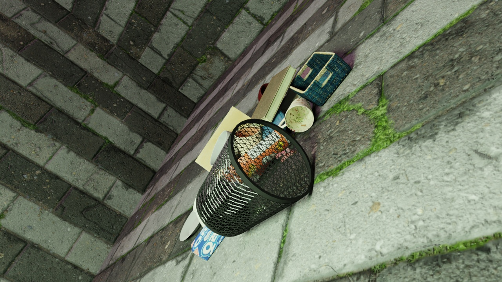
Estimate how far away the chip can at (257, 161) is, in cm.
104.7
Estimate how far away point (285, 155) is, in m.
1.00
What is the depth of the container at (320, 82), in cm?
109.5
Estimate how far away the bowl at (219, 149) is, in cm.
122.4
